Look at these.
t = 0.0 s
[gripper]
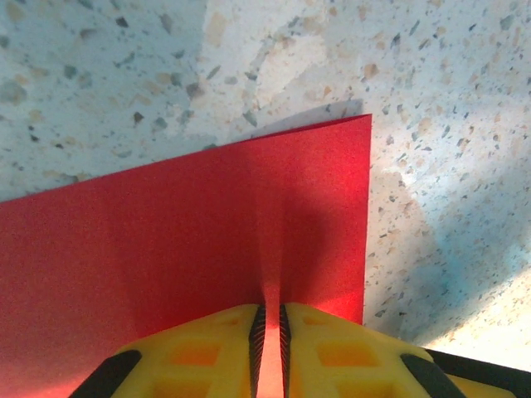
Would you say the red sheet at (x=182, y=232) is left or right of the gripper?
I'd say left.

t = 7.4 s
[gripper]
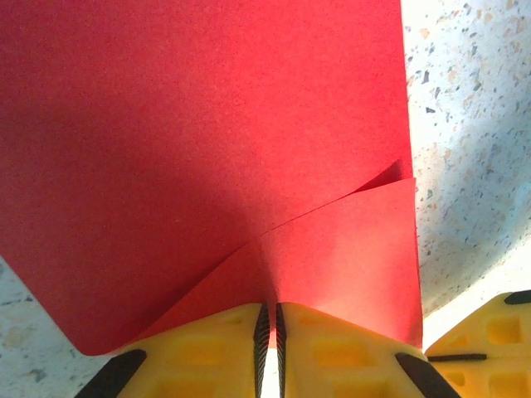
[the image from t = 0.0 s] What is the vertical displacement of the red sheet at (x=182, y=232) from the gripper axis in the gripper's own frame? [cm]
Target offset 3.4 centimetres up.

